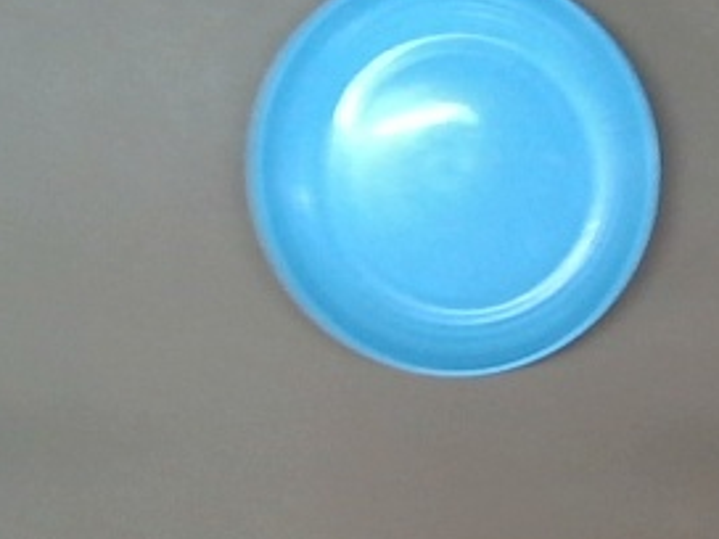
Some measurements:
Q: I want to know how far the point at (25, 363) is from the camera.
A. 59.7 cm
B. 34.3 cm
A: A
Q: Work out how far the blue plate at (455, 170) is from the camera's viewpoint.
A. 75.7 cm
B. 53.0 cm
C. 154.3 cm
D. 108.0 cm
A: B
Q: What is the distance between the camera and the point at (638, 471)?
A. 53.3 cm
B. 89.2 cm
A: A
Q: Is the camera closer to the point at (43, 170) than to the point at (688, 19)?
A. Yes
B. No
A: B
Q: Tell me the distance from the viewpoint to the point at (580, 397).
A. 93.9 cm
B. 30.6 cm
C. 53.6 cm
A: C
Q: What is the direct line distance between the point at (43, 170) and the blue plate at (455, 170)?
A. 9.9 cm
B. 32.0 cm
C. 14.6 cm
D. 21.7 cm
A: D
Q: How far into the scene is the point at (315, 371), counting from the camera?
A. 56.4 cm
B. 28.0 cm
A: A
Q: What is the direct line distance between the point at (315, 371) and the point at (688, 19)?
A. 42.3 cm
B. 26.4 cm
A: B
